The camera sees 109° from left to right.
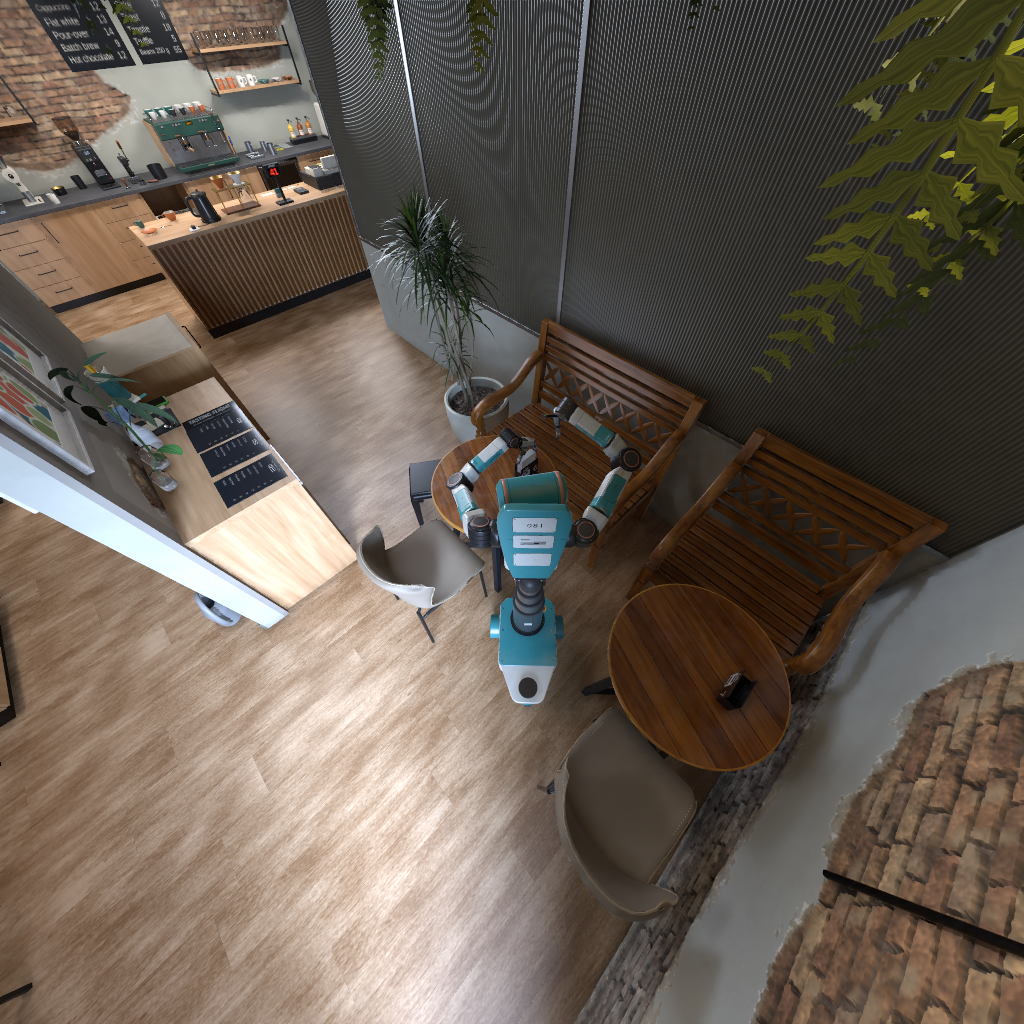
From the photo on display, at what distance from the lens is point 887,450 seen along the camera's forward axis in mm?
1484

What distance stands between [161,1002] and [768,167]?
3912 millimetres

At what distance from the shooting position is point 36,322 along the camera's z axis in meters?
2.04

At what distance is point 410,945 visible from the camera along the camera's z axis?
154.7 cm

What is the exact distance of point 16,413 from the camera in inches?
45.67

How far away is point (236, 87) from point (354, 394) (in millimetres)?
4804

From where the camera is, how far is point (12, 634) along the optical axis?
7.549 feet

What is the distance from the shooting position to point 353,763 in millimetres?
1904

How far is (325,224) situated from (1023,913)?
20.221ft

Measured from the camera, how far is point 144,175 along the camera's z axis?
4558 millimetres

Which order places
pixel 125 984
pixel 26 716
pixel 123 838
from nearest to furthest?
pixel 125 984 → pixel 123 838 → pixel 26 716

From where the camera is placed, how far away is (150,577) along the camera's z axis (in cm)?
250.5

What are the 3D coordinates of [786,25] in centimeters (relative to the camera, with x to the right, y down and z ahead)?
(80.0, -141.8, 106.5)

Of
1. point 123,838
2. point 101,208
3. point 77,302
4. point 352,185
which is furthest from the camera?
point 77,302

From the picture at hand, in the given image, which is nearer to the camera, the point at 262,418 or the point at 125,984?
the point at 125,984

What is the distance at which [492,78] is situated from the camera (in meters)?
1.75

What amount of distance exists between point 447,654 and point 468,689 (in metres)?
0.24

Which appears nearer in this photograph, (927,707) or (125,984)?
(927,707)

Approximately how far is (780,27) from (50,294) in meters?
7.12

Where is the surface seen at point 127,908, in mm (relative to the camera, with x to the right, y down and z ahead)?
(-1705, 1759, 1620)

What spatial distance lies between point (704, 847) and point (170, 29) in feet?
28.81

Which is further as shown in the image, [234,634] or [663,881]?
[234,634]

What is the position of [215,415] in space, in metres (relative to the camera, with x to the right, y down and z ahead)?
(-1.706, -0.555, 2.101)
